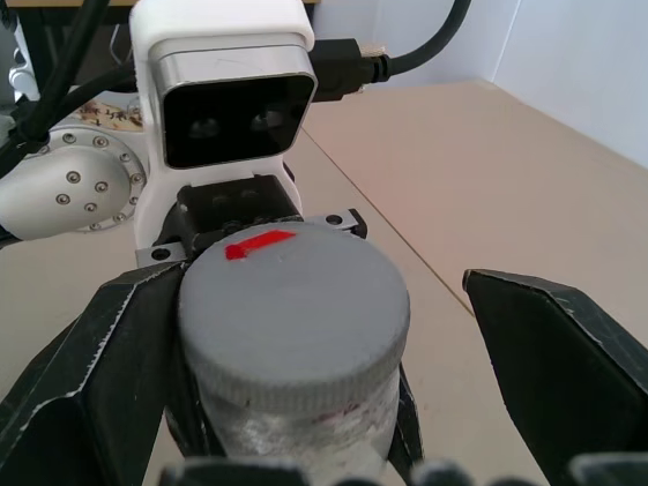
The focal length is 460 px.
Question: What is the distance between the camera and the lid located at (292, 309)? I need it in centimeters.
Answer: about 8.7 cm

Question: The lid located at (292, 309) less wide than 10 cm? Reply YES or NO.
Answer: YES

